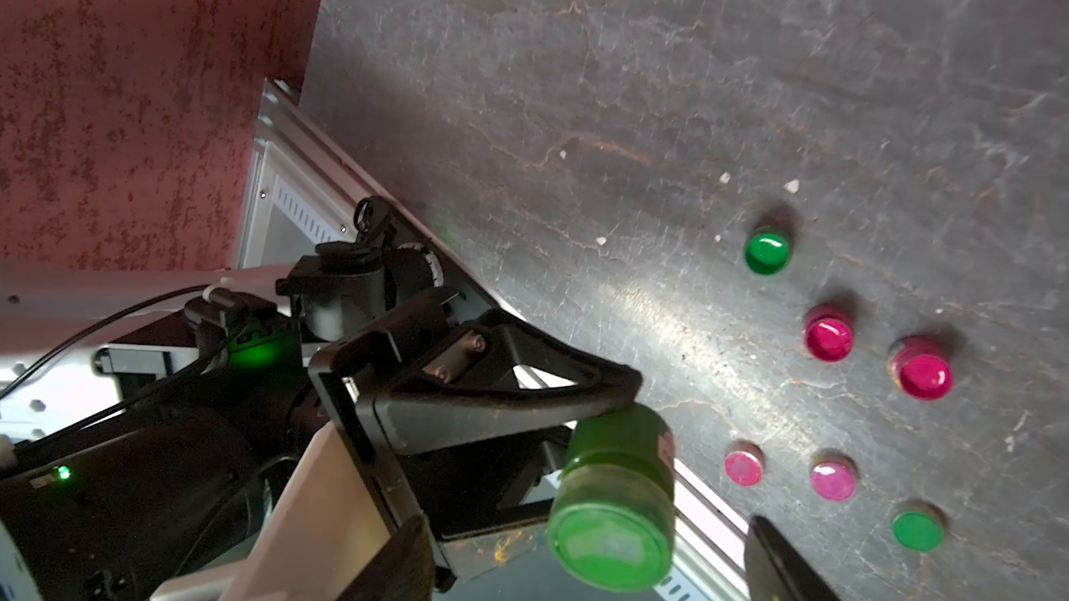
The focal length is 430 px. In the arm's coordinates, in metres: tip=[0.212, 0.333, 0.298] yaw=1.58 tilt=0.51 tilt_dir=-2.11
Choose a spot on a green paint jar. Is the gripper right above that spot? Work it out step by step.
Green paint jar: at (613, 507)
Going straight down, the gripper lands at: (615, 511)
Error right in the picture: about -0.001 m
Error up in the picture: about 0.001 m
Picture right, in the arm's axes = (cos(yaw), sin(yaw)) = (cos(1.58), sin(1.58)) = (-0.009, 1.000)
Picture up, in the arm's axes = (-sin(yaw), cos(yaw)) = (-1.000, -0.009)
Move = error right * picture right + error up * picture up = -0.001 * (-0.009, 1.000) + 0.001 * (-1.000, -0.009) = (-0.001, -0.001) m
Target = tip + move = (0.212, 0.333) + (-0.001, -0.001) = (0.211, 0.332) m
Distance to move = sqrt((-0.001)^2 + (-0.001)^2) = 0.001 m
Lined up (within 0.02 m)? 0.001 < 0.02, so yes
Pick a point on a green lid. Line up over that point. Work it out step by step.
Green lid: at (767, 251)
Going straight down, the gripper lands at: (615, 511)
Error right in the picture: about 0.014 m
Error up in the picture: about 0.039 m
Picture right, in the arm's axes = (cos(yaw), sin(yaw)) = (cos(1.58), sin(1.58)) = (-0.009, 1.000)
Picture up, in the arm's axes = (-sin(yaw), cos(yaw)) = (-1.000, -0.009)
Move = error right * picture right + error up * picture up = 0.014 * (-0.009, 1.000) + 0.039 * (-1.000, -0.009) = (-0.039, 0.014) m
Target = tip + move = (0.212, 0.333) + (-0.039, 0.014) = (0.173, 0.347) m
Distance to move = sqrt((-0.039)^2 + 0.014^2) = 0.041 m
Already lined up (within 0.02 m)? 0.041 >= 0.02, so no
